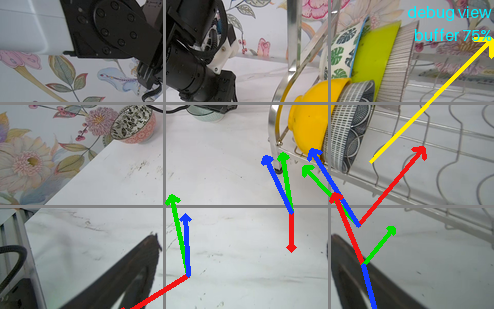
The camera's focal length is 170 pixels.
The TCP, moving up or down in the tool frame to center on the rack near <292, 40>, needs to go 4.0 inches up.
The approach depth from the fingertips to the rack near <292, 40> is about 6.7 inches.
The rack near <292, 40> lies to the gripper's right.
